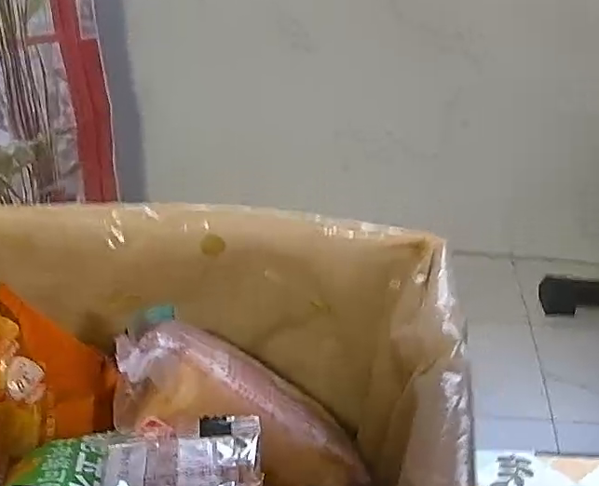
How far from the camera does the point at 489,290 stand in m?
1.597

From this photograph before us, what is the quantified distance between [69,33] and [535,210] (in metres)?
1.146

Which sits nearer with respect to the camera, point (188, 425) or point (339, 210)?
point (188, 425)

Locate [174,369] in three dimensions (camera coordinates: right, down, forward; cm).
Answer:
(-4.1, 4.1, 22.2)

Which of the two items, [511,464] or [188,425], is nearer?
[188,425]

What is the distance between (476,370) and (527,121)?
0.605m

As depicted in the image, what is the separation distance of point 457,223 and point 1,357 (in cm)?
154.7

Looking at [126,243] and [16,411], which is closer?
[16,411]

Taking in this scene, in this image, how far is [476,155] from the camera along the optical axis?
162.3cm

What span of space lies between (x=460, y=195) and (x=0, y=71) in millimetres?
1077

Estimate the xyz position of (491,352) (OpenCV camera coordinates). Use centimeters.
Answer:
(40.2, 21.5, 139.4)

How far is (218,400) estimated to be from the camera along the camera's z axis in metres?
0.217

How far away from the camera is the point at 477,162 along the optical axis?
5.342 ft

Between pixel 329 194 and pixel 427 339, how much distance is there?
4.929ft

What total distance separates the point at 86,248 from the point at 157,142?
1.443 m

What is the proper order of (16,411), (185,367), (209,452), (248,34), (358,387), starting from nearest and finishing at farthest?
(209,452)
(185,367)
(16,411)
(358,387)
(248,34)

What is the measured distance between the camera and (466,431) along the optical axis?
0.576ft

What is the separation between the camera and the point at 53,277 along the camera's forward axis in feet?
0.950

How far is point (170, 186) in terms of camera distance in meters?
1.731

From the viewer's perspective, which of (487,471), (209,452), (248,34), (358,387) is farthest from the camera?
(248,34)

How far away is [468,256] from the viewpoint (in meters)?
1.726

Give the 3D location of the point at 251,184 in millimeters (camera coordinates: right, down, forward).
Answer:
(-117, -144, 1713)

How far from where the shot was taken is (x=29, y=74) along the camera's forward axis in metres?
1.235
